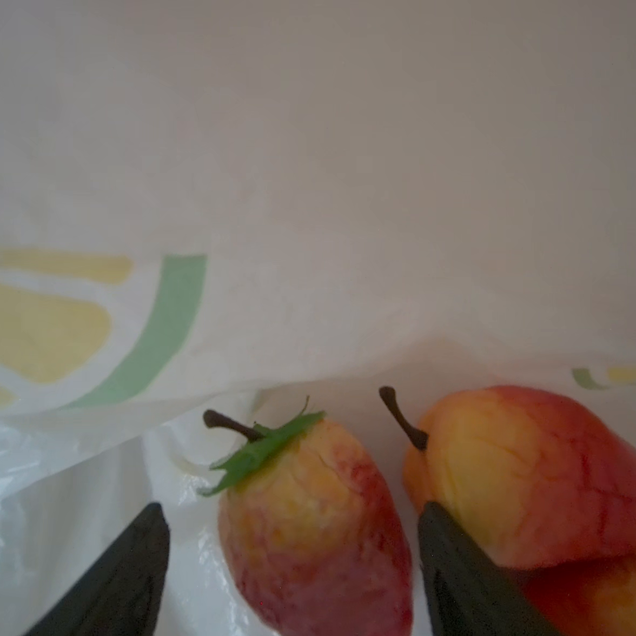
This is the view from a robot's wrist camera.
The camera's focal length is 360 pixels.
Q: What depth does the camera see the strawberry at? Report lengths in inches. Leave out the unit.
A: 3.6
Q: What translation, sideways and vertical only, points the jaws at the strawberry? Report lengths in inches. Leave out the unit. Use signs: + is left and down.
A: [-0.3, +0.0]
